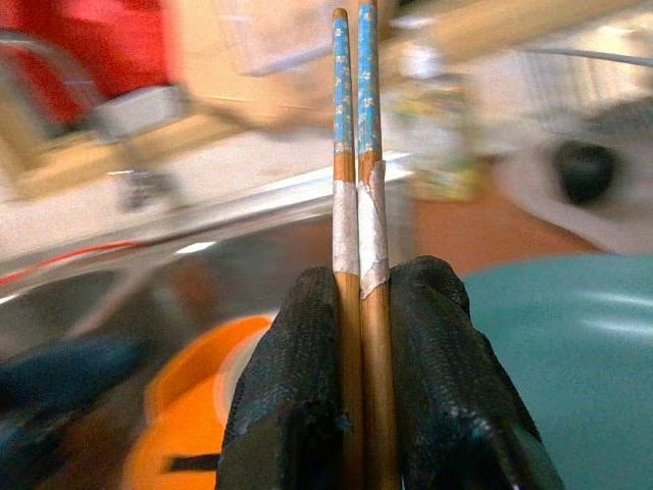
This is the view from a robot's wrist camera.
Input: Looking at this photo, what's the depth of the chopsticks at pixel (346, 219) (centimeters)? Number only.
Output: 9.9
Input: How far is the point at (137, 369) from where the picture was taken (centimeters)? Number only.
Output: 15.9
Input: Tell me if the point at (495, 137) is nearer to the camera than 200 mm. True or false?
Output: false
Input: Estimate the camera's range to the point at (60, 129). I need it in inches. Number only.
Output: 27.7
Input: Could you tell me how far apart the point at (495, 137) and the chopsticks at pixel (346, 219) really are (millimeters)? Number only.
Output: 440
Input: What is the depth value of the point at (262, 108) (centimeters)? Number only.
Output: 53.8
